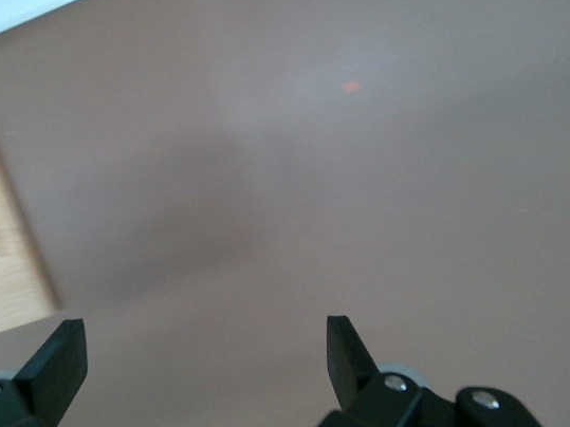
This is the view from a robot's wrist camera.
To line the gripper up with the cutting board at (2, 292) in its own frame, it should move 266 millimeters to the left and 119 millimeters down.
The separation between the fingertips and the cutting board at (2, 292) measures 430 millimeters.
